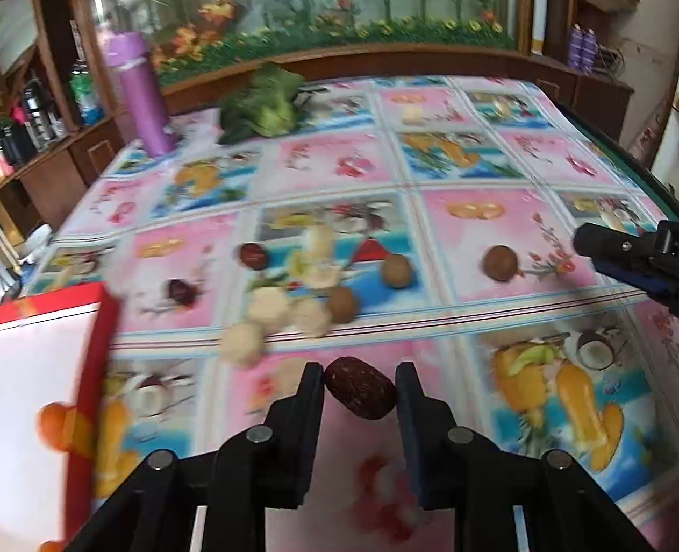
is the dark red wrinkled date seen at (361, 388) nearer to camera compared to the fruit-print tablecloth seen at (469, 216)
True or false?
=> true
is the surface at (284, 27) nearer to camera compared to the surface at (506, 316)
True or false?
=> false
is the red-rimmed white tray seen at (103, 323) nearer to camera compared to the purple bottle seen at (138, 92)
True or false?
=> true
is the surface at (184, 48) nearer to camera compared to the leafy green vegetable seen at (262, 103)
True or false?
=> false
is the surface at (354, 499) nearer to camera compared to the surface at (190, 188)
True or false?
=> true
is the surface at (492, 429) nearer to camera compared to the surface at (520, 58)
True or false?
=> true
